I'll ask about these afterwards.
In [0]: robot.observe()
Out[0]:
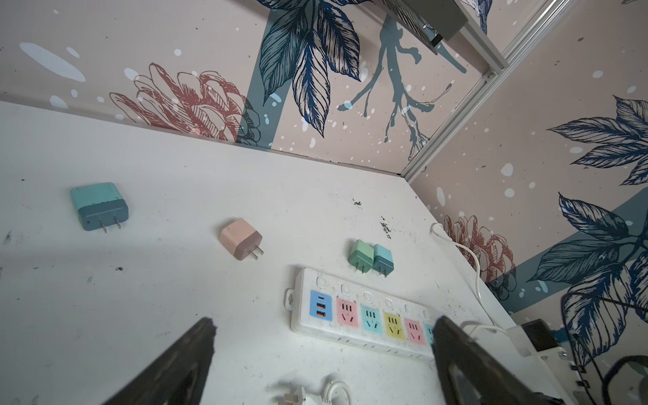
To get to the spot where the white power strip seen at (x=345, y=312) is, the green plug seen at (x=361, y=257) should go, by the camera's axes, 3.9 cm left, 4.8 cm down and 10.0 cm back.
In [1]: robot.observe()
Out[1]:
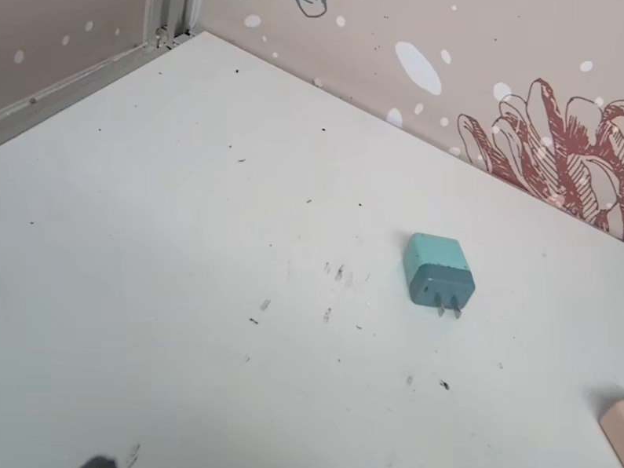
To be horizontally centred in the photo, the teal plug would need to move left.
